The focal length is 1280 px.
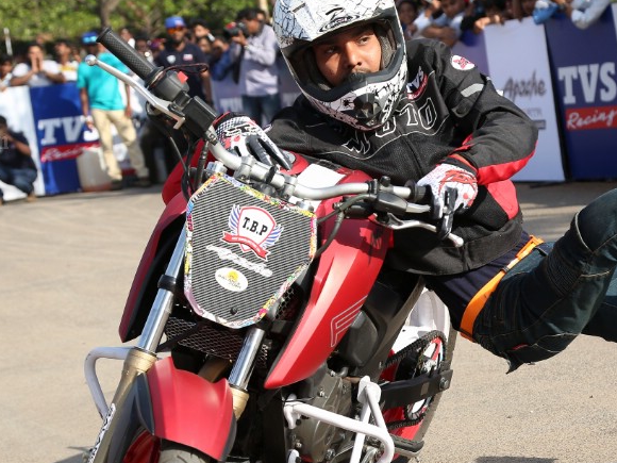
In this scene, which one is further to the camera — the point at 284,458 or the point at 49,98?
the point at 49,98

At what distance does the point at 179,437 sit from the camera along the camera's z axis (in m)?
3.36

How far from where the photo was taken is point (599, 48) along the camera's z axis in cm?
1227

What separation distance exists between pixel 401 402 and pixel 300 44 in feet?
4.08

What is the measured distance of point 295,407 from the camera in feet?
12.2

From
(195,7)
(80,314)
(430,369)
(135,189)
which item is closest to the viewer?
(430,369)

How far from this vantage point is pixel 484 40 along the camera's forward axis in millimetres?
14233

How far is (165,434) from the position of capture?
11.0ft

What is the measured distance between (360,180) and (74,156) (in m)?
16.6

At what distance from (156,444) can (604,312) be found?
162 cm

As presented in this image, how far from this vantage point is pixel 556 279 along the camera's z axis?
13.0 feet

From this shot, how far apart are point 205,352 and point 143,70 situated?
0.92 meters

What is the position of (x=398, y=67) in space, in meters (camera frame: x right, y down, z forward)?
(0.30, -0.54, 4.22)

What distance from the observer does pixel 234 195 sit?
3548mm

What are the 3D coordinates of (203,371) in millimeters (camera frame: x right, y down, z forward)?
(-305, 410, 3746)

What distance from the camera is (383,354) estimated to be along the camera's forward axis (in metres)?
4.19

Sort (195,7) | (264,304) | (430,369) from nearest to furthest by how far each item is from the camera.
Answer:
(264,304) → (430,369) → (195,7)

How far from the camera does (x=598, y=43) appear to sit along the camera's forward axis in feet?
40.3

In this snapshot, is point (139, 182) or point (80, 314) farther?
point (139, 182)

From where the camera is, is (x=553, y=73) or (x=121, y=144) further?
(x=121, y=144)

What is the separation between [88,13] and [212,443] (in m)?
37.1

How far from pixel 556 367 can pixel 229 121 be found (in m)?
3.01

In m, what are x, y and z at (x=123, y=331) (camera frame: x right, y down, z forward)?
(-0.57, 0.31, 3.98)
